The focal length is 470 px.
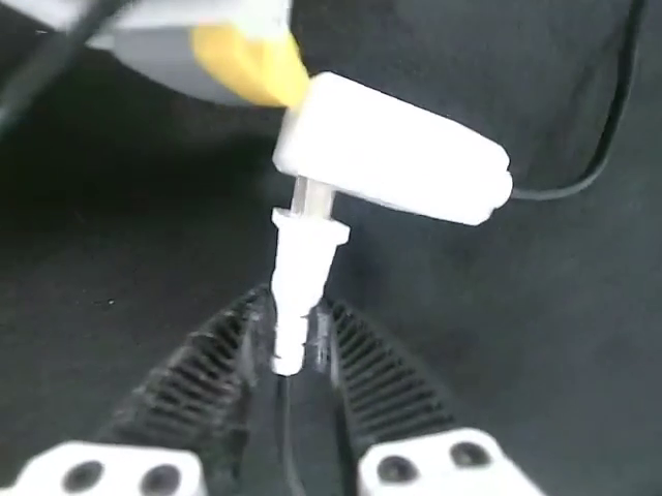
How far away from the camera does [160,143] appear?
0.159 m

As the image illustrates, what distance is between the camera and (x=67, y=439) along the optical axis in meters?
0.172

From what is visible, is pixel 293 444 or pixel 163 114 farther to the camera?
pixel 293 444

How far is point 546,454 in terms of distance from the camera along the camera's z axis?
0.213m

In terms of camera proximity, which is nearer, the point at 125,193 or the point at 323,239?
the point at 323,239

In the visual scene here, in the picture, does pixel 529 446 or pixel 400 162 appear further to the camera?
pixel 529 446

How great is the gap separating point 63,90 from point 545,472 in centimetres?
24.8

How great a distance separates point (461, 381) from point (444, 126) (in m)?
0.132

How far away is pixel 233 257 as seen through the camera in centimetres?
17.0

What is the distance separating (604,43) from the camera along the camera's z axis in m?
0.181

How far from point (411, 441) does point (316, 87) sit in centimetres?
6.8

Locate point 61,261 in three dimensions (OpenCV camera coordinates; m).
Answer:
(-0.089, 0.007, 0.160)

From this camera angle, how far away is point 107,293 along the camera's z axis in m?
0.164

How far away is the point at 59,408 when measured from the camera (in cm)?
16.9

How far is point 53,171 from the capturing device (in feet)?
0.506

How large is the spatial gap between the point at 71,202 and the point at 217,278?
54mm

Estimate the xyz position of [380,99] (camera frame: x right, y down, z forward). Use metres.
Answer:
(0.011, -0.029, 0.095)

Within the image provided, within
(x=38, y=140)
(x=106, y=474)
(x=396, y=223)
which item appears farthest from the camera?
(x=396, y=223)

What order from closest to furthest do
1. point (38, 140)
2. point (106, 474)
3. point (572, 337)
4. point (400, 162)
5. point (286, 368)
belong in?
point (106, 474), point (400, 162), point (286, 368), point (38, 140), point (572, 337)

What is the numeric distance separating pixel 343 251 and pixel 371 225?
0.014m

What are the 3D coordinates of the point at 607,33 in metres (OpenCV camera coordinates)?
(0.109, -0.080, 0.181)

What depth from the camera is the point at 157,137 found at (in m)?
0.159

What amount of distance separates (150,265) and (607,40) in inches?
7.53
